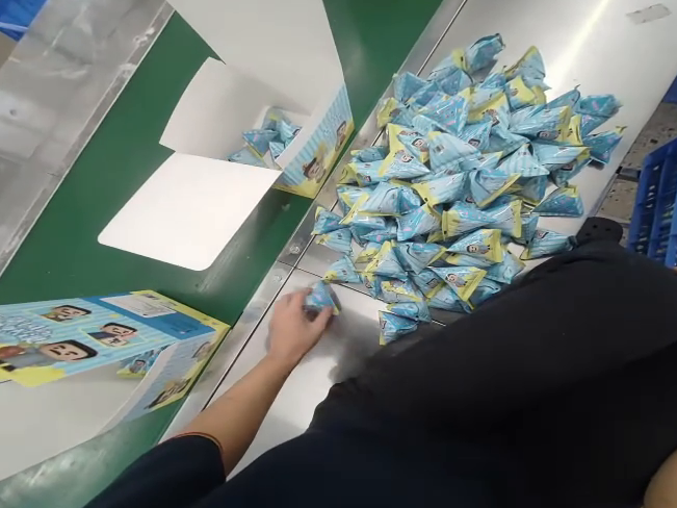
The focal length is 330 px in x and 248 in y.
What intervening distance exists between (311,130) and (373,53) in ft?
2.043

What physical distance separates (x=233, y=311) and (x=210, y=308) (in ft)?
0.209

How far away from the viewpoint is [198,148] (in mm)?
531

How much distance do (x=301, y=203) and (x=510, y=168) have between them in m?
0.356

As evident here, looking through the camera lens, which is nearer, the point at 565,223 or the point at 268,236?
the point at 565,223

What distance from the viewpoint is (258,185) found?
1.536 feet

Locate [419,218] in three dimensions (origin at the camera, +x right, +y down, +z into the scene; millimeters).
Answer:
(111, -64, 448)

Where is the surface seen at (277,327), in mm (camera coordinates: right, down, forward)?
(-90, 143, 478)

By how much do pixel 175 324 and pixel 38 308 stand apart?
0.576 feet

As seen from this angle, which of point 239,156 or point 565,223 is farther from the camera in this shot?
point 239,156

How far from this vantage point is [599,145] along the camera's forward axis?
0.494 meters

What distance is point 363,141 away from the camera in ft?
2.031

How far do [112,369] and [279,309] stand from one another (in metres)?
0.387

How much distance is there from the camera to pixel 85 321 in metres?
0.451

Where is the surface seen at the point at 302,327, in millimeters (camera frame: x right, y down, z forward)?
(-53, 145, 480)

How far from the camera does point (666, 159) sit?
25.38 inches

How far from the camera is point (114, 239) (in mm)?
463

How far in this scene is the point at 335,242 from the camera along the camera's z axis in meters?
0.549

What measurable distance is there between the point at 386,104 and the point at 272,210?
0.322m

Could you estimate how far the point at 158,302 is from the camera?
0.609m
